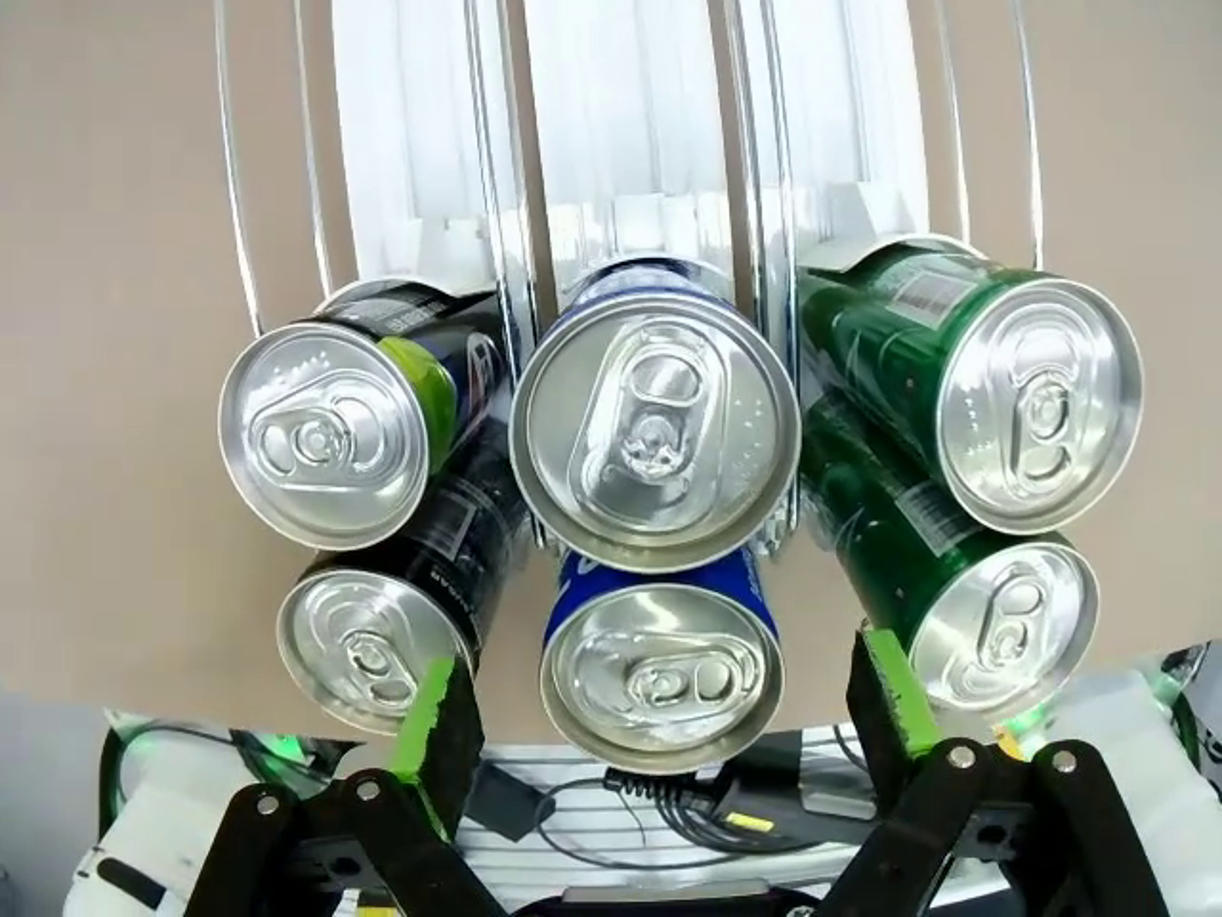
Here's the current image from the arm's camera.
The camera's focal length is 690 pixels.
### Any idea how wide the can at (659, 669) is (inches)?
2.0 inches

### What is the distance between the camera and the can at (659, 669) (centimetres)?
13.7 centimetres

